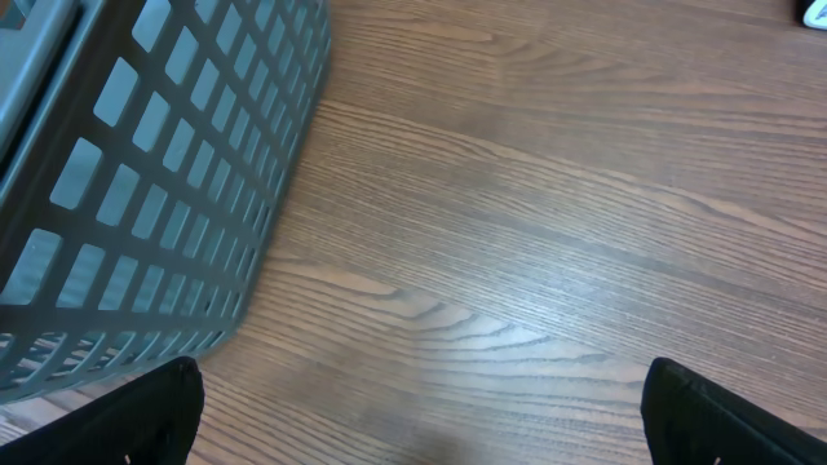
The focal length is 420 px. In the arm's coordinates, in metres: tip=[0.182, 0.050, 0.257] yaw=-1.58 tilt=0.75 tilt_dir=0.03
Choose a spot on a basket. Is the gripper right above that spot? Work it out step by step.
Basket: pixel (159, 89)
Where the gripper would land: (427, 366)
Error right in the picture ≈ -0.117 m
Error up in the picture ≈ 0.119 m
Picture right, in the arm's axes = (cos(yaw), sin(yaw)) = (cos(-1.58), sin(-1.58)) = (-0.009, -1.000)
Picture up, in the arm's axes = (-sin(yaw), cos(yaw)) = (1.000, -0.009)
Move = error right × picture right + error up × picture up = -0.117 × (-0.009, -1.000) + 0.119 × (1.000, -0.009) = (0.120, 0.116) m
Target = tip + move = (0.182, 0.050) + (0.120, 0.116) = (0.302, 0.166) m
Distance to move = √(0.120² + 0.116²) = 0.167 m
Lined up (within 0.02 m)? 0.167 ≥ 0.02, so no
